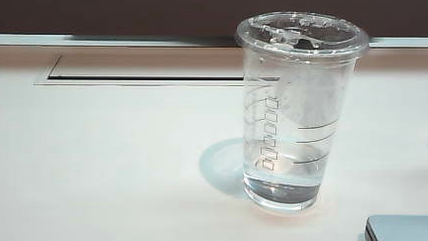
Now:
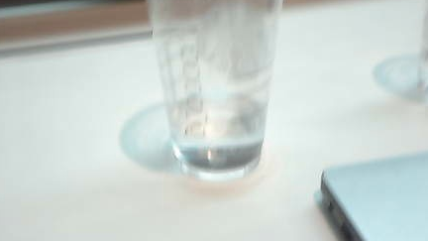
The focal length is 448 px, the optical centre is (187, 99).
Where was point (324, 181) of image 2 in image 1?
[368, 225]
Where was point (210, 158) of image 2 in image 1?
[273, 190]
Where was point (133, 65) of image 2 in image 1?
[213, 103]
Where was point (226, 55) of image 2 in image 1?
[300, 108]
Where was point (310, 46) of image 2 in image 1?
[374, 109]
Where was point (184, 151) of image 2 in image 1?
[252, 181]
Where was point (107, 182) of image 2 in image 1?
[186, 195]
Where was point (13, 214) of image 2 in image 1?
[112, 206]
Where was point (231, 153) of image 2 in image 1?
[291, 189]
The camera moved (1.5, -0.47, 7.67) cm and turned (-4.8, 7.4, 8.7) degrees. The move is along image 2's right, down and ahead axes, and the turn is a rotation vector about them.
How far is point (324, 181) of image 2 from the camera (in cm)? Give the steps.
Match in image 1: (368, 225)
Lens distortion: small
With the camera's turn undone = (368, 225) rotated by (4.8, -7.4, -8.7) degrees = (314, 158)
Parallax in y = 158 - 181 = -23 px
Pixels from centre = 158 - 99 = 59 px
Depth = (focal length · move down - pixels from centre · move ahead) / parallax = (448 · (-0.47) - 59 · 7.67) / (-23) = (-210.56 - 452.53) / (-23) = -663.09 / (-23) = 28.8 cm
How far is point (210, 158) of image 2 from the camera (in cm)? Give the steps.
Match in image 1: (273, 190)
Lens distortion: small
With the camera's turn undone = (273, 190) rotated by (4.8, -7.4, -8.7) degrees = (223, 141)
Parallax in y = 141 - 158 = -17 px
Pixels from centre = 141 - 99 = 42 px
Depth = (focal length · move down - pixels from centre · move ahead) / parallax = (448 · (-0.47) - 42 · 7.67) / (-17) = (-210.56 - 322.14) / (-17) = -532.7 / (-17) = 31.3 cm
